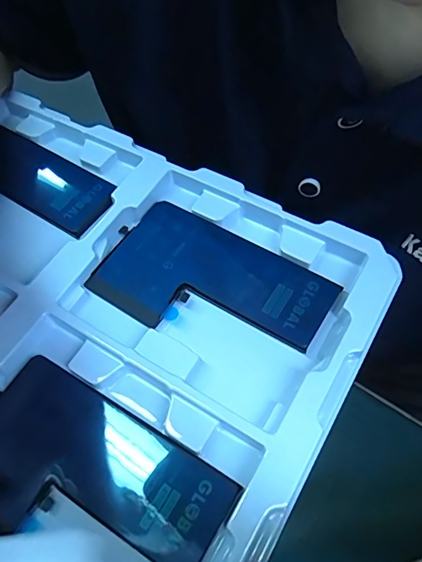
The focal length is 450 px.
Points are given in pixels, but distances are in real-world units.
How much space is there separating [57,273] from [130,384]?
6.6 cm

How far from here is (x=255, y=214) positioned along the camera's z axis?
0.244 m

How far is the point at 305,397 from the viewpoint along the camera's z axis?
0.606 feet

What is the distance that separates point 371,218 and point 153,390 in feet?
0.467

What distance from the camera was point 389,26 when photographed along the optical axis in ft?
0.580

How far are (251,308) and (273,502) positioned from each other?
8.3cm

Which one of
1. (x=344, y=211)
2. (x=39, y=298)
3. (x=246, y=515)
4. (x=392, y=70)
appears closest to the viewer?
(x=246, y=515)

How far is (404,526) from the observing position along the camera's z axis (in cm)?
27.3

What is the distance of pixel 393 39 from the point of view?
0.588 feet

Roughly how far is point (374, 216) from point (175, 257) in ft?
0.349

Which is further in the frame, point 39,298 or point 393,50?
point 39,298

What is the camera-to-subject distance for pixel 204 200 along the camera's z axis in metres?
0.246

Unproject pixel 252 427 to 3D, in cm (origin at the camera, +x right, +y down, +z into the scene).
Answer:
(1.7, 6.0, 18.3)

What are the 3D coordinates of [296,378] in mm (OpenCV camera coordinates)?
(38, 43, 200)

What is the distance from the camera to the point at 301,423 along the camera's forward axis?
18.0 centimetres

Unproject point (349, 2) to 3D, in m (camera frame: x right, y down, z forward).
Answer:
(0.055, -0.110, 0.176)

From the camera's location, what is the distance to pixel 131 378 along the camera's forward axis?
205 millimetres

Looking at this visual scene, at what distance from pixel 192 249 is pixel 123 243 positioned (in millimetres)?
37

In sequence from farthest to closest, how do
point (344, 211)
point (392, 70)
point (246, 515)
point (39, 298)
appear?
point (344, 211) → point (39, 298) → point (392, 70) → point (246, 515)

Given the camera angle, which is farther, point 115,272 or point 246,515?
point 115,272

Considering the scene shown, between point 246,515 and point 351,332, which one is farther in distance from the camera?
point 351,332

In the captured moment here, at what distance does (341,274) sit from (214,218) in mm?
72

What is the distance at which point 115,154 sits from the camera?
268mm
